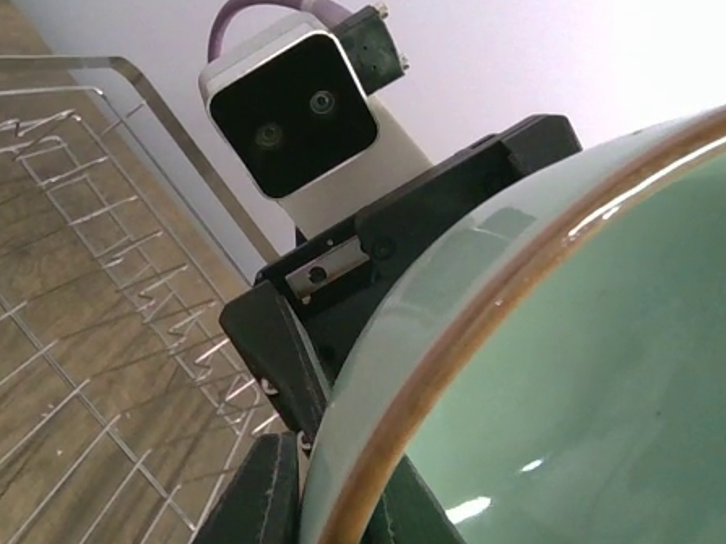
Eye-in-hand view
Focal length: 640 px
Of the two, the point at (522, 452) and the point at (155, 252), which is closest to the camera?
point at (522, 452)
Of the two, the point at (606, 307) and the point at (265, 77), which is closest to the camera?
point at (606, 307)
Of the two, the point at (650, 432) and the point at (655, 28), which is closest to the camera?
point at (650, 432)
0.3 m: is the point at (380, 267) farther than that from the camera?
no
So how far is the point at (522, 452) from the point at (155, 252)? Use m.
0.516
